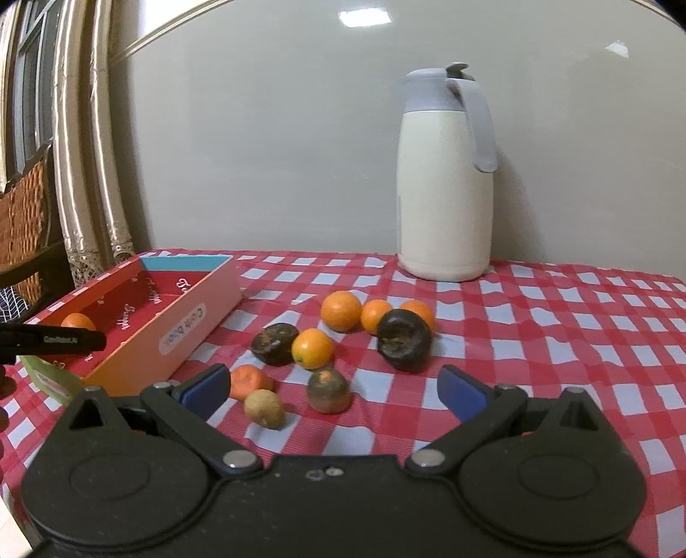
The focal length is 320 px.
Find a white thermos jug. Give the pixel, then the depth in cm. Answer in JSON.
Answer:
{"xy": [446, 180], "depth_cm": 32.8}

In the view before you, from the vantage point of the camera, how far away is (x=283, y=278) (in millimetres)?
431

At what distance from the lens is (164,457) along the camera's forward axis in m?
0.052

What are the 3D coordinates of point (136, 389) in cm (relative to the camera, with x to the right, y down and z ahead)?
(-15.3, 7.5, 20.4)

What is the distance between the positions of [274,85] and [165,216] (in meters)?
0.397

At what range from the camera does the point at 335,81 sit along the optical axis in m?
0.437

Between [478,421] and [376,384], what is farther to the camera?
[376,384]

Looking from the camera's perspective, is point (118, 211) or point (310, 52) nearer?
point (310, 52)

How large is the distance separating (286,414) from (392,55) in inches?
19.75

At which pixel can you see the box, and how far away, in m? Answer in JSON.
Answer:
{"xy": [172, 326], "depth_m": 0.252}

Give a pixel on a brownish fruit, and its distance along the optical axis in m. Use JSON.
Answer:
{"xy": [329, 389], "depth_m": 0.201}

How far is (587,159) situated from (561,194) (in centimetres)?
7.7

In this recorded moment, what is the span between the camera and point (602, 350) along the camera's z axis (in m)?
0.216

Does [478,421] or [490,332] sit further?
[490,332]

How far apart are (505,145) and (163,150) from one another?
67.7 cm

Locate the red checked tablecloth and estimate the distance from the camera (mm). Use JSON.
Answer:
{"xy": [558, 344], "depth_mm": 239}

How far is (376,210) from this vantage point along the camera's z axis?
509mm

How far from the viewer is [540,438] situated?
5.6 centimetres

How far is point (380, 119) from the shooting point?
44.4cm

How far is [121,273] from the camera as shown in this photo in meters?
0.357

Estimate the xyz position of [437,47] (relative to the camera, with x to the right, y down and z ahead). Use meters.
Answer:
(0.156, -0.371, 0.362)
